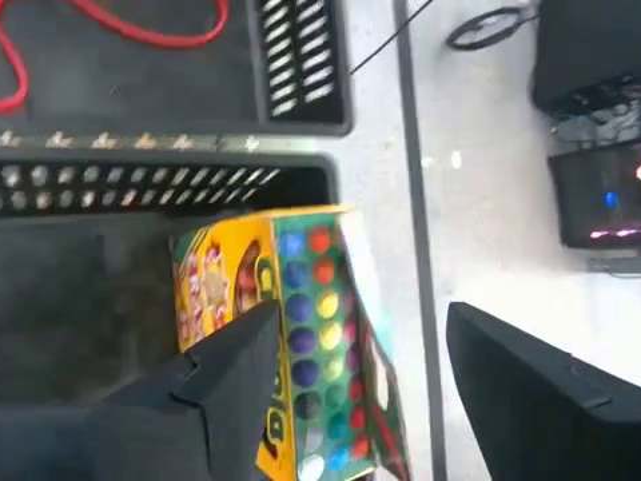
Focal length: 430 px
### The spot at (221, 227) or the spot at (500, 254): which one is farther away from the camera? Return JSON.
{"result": "spot at (500, 254)"}

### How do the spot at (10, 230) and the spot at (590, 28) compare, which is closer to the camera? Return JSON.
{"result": "spot at (10, 230)"}

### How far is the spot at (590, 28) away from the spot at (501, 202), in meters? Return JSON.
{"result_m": 0.85}

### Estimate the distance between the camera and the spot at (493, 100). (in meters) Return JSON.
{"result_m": 1.87}

